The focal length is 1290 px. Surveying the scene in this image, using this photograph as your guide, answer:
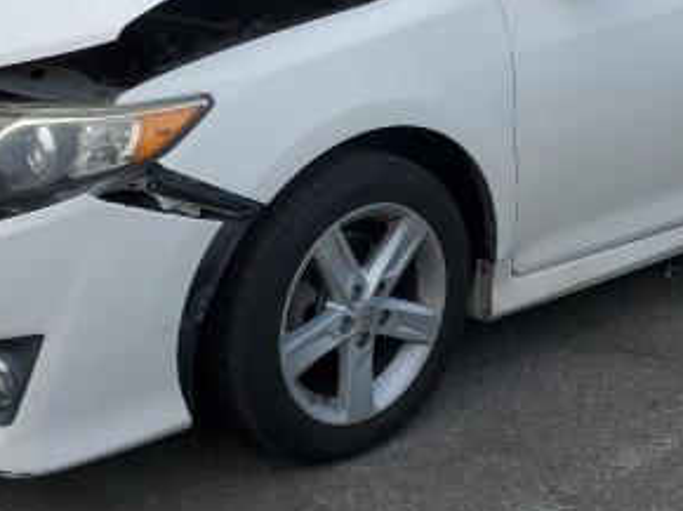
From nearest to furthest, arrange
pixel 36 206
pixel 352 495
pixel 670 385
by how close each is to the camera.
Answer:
pixel 36 206, pixel 352 495, pixel 670 385

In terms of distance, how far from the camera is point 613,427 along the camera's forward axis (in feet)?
11.0

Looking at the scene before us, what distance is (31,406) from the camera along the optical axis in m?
2.54

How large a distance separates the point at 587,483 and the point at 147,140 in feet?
4.37

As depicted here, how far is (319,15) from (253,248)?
578 millimetres

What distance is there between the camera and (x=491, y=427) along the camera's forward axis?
10.9 ft

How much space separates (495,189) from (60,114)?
3.76 feet

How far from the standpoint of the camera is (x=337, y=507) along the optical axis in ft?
9.57

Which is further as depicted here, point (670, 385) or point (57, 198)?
point (670, 385)

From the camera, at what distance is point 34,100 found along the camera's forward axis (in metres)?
2.70

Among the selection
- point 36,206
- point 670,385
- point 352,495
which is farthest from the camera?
point 670,385

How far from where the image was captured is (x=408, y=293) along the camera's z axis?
321cm

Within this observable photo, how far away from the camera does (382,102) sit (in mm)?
2871

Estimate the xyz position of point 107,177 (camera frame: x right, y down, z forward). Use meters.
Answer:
(-0.46, -0.15, 2.53)

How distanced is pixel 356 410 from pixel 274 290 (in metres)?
0.47

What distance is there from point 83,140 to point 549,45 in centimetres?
130

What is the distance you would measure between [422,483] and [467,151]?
0.79 metres

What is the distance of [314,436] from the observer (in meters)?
2.97

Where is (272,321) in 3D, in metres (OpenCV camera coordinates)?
(-0.15, 0.14, 2.76)

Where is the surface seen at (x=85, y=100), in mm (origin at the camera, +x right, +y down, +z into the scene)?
(-529, -321, 2654)

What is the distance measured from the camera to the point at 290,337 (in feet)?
9.48

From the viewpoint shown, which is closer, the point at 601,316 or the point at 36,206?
the point at 36,206

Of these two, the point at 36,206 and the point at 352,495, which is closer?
the point at 36,206
